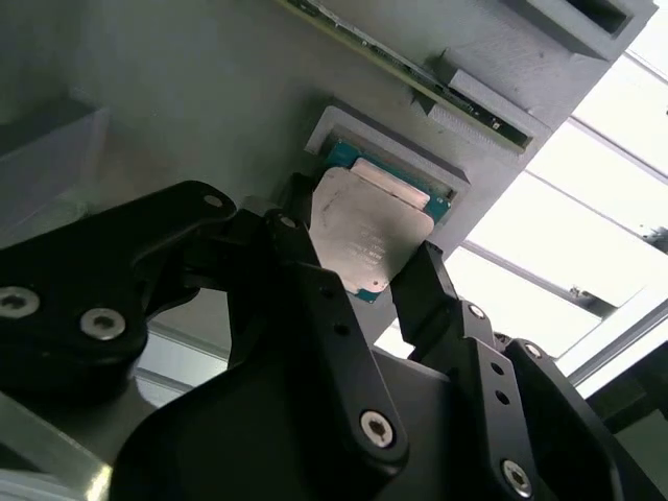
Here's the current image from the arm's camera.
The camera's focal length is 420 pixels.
How far back from the lens is the spot at (x=510, y=39)?
=> About 128 millimeters.
What distance is the cpu at pixel (x=368, y=231) from the camera at?
=> I'd say 148 millimeters.
How far would I have to move to get from the cpu at pixel (x=368, y=231) to the spot at (x=510, y=39) in a straight line?
=> 76 millimeters or so.
How far away from the viewer does the spot at (x=362, y=283) sit?
=> Its depth is about 160 millimeters.
How far from the camera would you say the spot at (x=423, y=44) is?
=> The camera is 130 millimeters from the spot at (x=423, y=44).
